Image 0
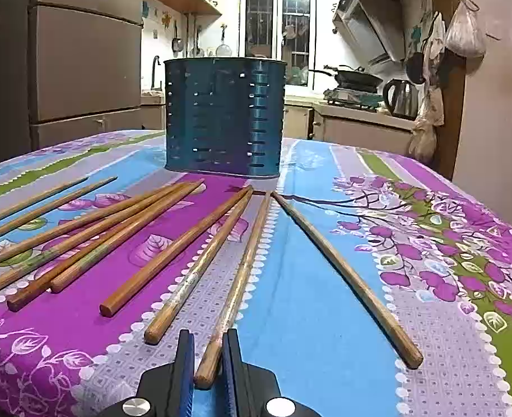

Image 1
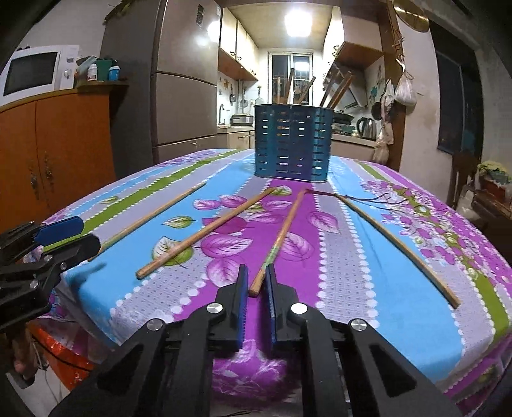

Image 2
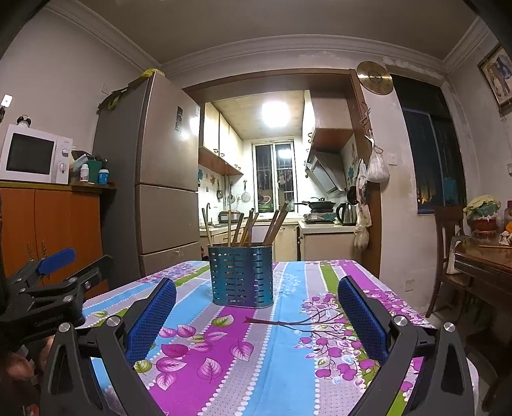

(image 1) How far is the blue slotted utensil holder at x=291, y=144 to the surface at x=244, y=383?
343 millimeters.
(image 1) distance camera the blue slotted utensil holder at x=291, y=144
332 millimeters.
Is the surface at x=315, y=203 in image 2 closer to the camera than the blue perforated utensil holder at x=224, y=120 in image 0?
Nope.
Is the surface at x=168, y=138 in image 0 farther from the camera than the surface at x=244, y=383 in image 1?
Yep.
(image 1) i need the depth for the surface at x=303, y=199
269 millimeters.
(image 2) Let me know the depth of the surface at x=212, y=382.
177 millimeters.
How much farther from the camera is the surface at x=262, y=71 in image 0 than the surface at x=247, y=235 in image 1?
186 millimeters.
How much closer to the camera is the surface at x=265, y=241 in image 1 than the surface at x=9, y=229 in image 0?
45 millimeters.
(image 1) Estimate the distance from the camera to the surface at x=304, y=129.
313 millimeters.
